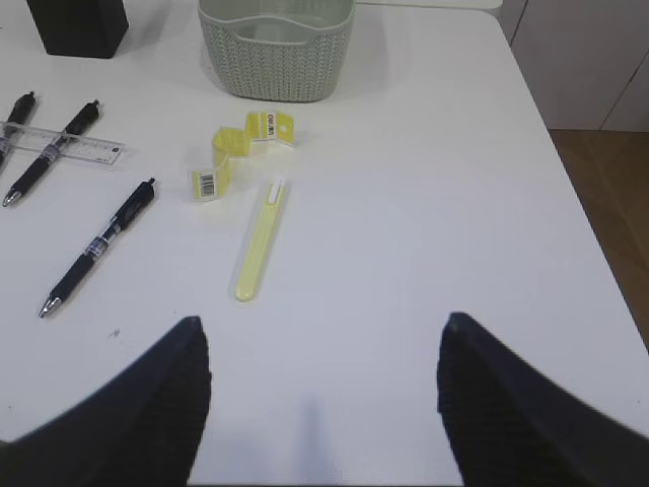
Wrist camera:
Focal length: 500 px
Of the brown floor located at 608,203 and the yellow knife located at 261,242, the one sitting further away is the brown floor.
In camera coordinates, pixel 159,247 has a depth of 408mm.
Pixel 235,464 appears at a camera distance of 309mm.
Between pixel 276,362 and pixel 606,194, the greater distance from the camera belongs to pixel 606,194.
